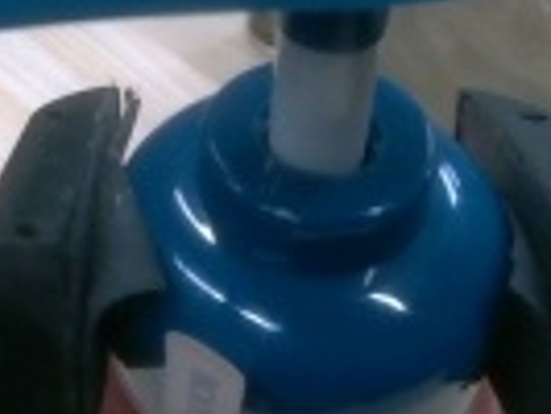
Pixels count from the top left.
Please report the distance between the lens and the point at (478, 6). Roughly 9 in
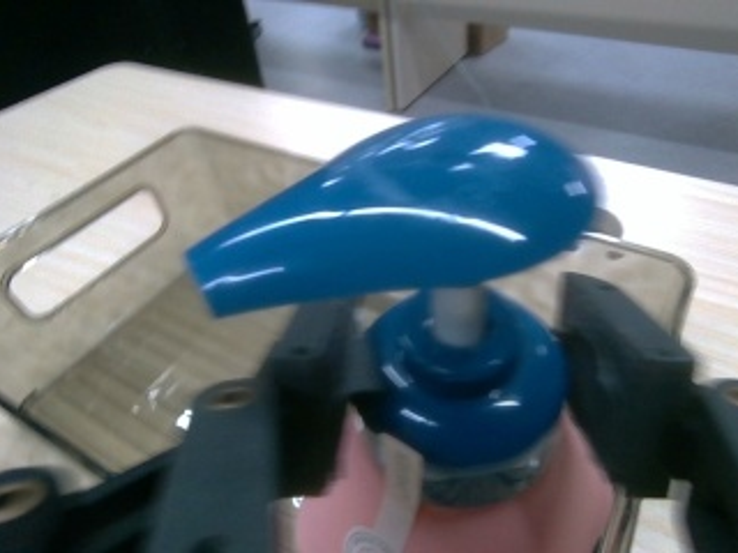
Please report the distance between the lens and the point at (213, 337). Roughly 11 in
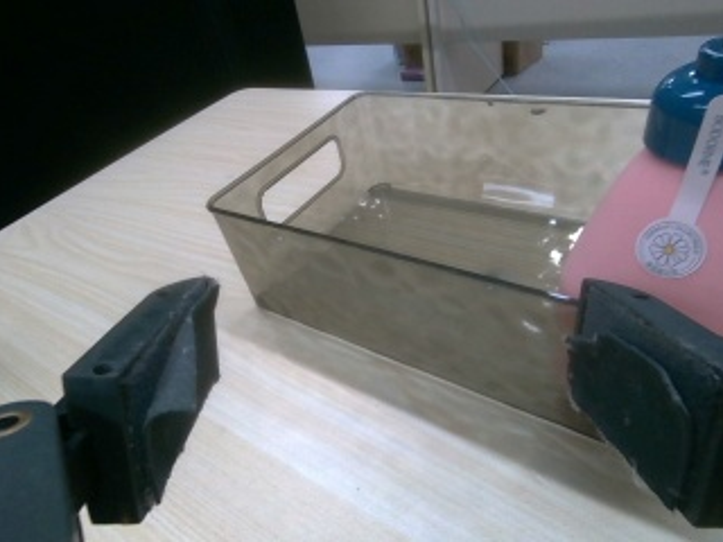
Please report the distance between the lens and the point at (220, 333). Roughly 12 in
